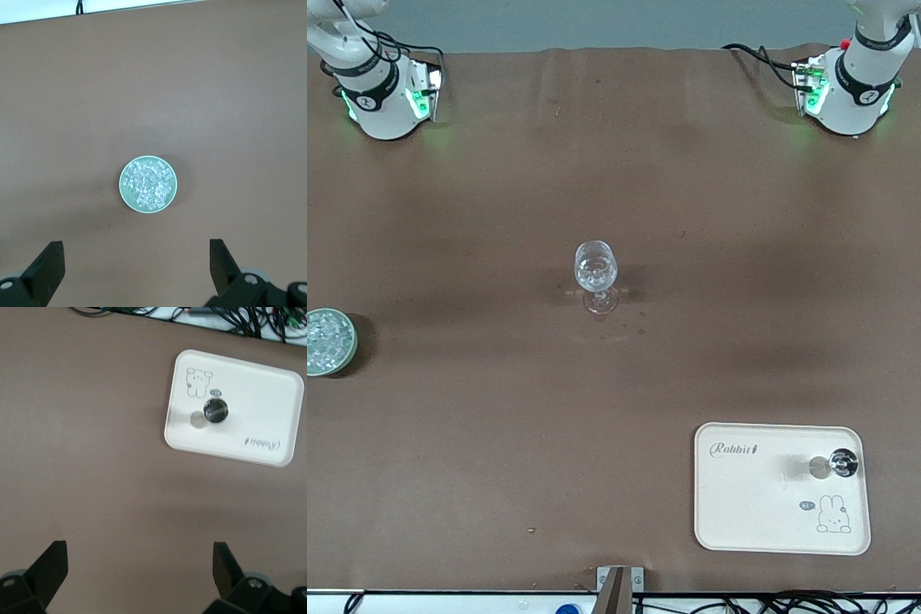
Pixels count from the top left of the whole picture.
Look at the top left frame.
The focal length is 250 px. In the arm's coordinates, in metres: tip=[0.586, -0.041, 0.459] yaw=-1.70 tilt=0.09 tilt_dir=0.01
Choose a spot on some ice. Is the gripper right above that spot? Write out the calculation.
Ice: at (149, 184)
Where the gripper would land: (149, 175)
Gap right in the picture ≈ -0.002 m
Gap up in the picture ≈ -0.022 m
Picture right, in the arm's axes = (cos(yaw), sin(yaw)) = (cos(-1.70), sin(-1.70)) = (-0.129, -0.992)
Picture up, in the arm's axes = (-sin(yaw), cos(yaw)) = (0.992, -0.129)
Move = gap right * picture right + gap up * picture up = -0.002 * (-0.129, -0.992) + (-0.022) * (0.992, -0.129) = (-0.022, 0.005) m
Goal = tip + move = (0.586, -0.041) + (-0.022, 0.005) = (0.564, -0.036) m
Distance to move = sqrt((-0.022)^2 + 0.005^2) = 0.023 m
Lined up (within 0.02 m)? 0.023 >= 0.02, so no
